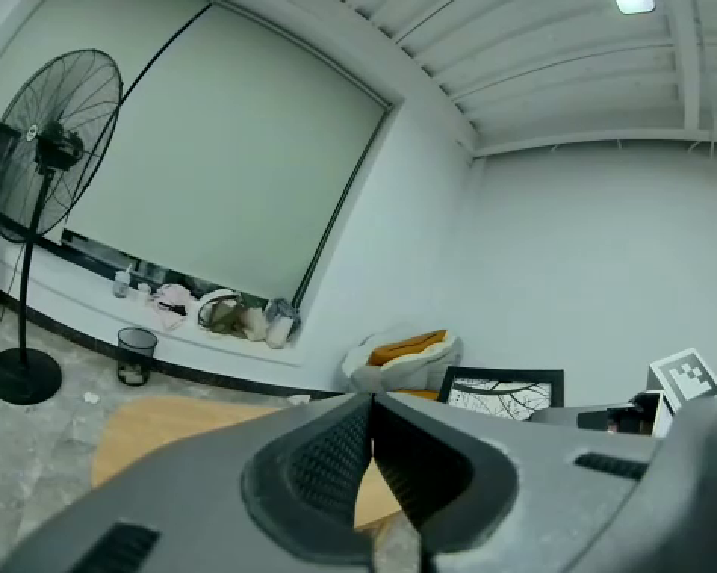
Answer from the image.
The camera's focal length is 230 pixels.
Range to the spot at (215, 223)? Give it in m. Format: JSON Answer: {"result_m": 1.32}
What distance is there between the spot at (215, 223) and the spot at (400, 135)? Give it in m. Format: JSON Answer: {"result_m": 1.49}
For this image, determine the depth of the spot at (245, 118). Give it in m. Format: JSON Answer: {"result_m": 1.22}
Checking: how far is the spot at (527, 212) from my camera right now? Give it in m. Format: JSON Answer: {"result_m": 1.49}
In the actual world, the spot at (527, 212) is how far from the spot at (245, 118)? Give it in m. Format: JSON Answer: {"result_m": 2.15}
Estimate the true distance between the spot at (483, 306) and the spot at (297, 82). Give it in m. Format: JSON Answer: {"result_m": 2.16}
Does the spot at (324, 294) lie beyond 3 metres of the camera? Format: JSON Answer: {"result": false}
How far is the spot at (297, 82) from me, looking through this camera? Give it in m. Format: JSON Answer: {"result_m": 1.30}
